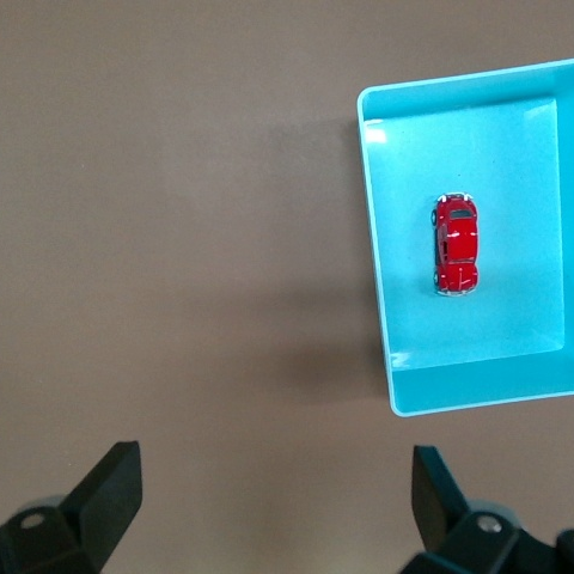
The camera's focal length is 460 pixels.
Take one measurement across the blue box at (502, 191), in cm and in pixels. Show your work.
Physical span ≈ 31.8 cm
Edge pixels: (489, 72), (525, 399)
Apparent span = √((525 - 489)² + (399 - 72)²) = 329 px
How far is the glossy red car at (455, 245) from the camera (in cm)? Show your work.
Physical span ≈ 11.1 cm
Edge pixels: (453, 194), (457, 294)
Apparent span = √((457 - 453)² + (294 - 194)²) = 100 px
Distance from the camera = focal length · physical span / apparent span = 460 · 11.1 / 100 = 51.1 cm
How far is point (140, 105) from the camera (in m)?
0.508
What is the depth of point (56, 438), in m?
0.582
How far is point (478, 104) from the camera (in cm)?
50.2
